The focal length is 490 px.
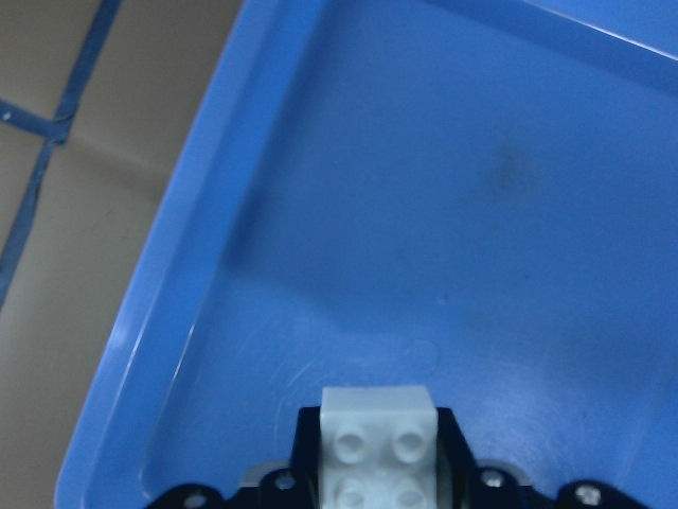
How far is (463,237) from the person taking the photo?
0.237 metres

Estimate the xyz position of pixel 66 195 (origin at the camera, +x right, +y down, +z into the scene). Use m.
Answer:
(-0.139, -0.031, 0.248)

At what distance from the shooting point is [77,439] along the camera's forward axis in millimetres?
216

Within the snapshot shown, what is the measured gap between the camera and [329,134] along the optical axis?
0.240 metres

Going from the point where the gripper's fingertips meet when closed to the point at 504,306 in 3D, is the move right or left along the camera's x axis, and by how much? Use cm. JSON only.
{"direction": "right", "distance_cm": 6.6}

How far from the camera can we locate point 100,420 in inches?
8.49

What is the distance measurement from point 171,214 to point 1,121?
12.0 cm

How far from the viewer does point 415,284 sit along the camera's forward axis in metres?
0.238

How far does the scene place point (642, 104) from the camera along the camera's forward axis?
23.3 cm

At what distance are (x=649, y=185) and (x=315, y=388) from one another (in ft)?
0.616

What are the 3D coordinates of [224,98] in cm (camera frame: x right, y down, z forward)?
(-5.0, -6.7, 20.8)

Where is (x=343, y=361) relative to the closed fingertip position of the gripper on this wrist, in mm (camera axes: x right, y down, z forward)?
(-11, -6, 81)

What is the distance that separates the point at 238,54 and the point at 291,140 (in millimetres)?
47

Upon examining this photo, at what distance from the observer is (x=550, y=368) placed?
0.236 m

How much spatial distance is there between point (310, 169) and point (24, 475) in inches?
8.47

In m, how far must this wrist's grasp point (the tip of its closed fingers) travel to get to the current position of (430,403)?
0.029

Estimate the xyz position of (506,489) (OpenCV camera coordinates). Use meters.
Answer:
(0.037, 0.052, 0.109)

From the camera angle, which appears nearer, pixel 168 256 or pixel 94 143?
pixel 168 256

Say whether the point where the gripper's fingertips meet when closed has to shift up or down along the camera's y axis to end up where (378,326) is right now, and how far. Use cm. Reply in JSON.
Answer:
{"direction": "up", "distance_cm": 2.4}

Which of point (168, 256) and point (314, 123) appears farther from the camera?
point (314, 123)

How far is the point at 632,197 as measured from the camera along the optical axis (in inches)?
9.17

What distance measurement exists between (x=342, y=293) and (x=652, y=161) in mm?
160

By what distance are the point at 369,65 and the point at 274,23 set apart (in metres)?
0.051

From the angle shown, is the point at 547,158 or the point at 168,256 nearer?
the point at 168,256

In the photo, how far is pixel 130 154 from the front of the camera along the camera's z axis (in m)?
0.246
